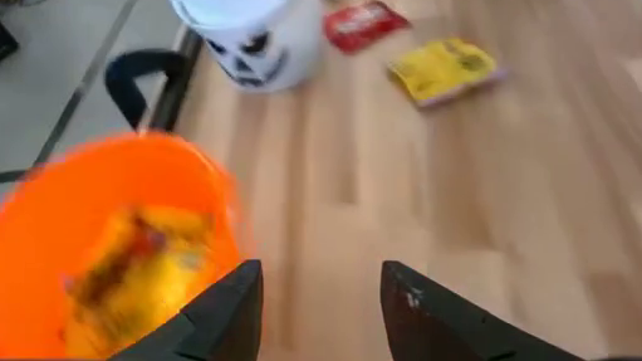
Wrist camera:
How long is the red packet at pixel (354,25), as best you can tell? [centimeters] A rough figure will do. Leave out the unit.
8
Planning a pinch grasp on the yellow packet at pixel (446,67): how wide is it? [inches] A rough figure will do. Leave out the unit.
3
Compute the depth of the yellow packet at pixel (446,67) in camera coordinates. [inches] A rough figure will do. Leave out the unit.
15
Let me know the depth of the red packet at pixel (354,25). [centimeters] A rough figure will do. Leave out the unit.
44
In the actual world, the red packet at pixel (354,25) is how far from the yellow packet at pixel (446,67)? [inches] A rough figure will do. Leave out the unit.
5
